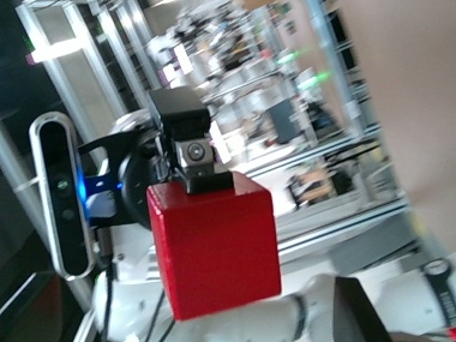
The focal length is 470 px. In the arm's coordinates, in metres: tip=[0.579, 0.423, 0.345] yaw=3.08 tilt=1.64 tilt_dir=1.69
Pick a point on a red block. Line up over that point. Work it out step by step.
Red block: pixel (216, 237)
Going straight down, the gripper lands: right of the image
Error right in the image ≈ -0.022 m
Error up in the image ≈ 0.012 m
Image right, in the arm's axes = (cos(yaw), sin(yaw)) = (cos(3.08), sin(3.08)) = (-0.998, 0.062)
Image up, in the arm's axes = (-sin(yaw), cos(yaw)) = (-0.062, -0.998)
Move = error right × image right + error up × image up = -0.022 × (-0.998, 0.062) + 0.012 × (-0.062, -0.998) = (0.021, -0.013) m
New position = tip + move = (0.579, 0.423) + (0.021, -0.013) = (0.600, 0.410) m
Distance to move = √(0.021² + (-0.013)²) = 0.025 m
Lined up before moving (within 0.02 m)? 0.025 ≥ 0.02, so no
